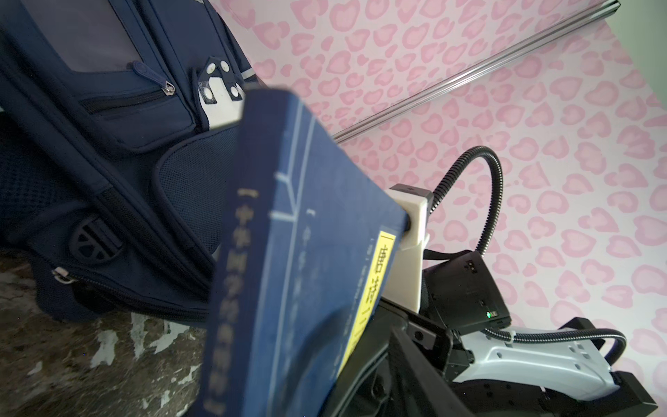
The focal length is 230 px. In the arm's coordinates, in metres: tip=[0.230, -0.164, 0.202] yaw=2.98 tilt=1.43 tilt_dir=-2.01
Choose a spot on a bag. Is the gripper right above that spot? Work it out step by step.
Bag: pixel (108, 144)
Where the gripper would land: (59, 394)
Error right in the picture ~ -0.083 m, ignoring height (the point only appears right of the landing spot because of the viewpoint)
Error up in the picture ~ 0.131 m
Picture right, in the arm's axes = (cos(yaw), sin(yaw)) = (cos(2.98), sin(2.98)) = (-0.987, 0.161)
Picture up, in the arm's axes = (-sin(yaw), cos(yaw)) = (-0.161, -0.987)
Move = error right * picture right + error up * picture up = -0.083 * (-0.987, 0.161) + 0.131 * (-0.161, -0.987) = (0.061, -0.143) m
Goal = tip + move = (0.230, -0.164) + (0.061, -0.143) = (0.291, -0.307) m
Length of the move = sqrt(0.061**2 + (-0.143)**2) = 0.155 m
Lined up (within 0.02 m)? 0.155 >= 0.02, so no
